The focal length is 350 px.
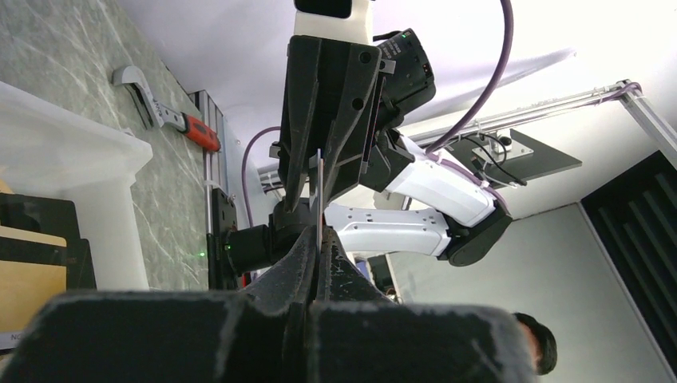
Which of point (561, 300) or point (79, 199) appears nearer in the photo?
point (79, 199)

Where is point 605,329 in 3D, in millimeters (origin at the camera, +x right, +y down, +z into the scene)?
(1963, 993, 2495)

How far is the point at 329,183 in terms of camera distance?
0.222 meters

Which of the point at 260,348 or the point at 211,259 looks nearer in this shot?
the point at 260,348

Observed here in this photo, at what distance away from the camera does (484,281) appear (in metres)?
2.702

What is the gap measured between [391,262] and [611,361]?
168.5cm

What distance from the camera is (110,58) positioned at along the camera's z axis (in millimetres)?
347

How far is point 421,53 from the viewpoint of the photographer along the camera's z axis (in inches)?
12.34

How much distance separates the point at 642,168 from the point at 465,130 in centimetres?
232.7

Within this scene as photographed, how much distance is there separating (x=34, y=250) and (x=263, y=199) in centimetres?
62.2

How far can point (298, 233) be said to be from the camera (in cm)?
45.6

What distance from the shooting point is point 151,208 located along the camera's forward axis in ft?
1.148

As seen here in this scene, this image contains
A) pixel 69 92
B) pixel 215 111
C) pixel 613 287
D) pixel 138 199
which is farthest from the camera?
pixel 613 287

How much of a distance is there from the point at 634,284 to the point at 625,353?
503mm

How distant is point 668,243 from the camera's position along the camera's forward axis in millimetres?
2287

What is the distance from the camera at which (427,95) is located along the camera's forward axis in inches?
13.65

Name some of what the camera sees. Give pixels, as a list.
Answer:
- card [319, 187]

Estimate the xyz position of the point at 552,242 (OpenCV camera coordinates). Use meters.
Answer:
(1.722, 0.396, 2.745)
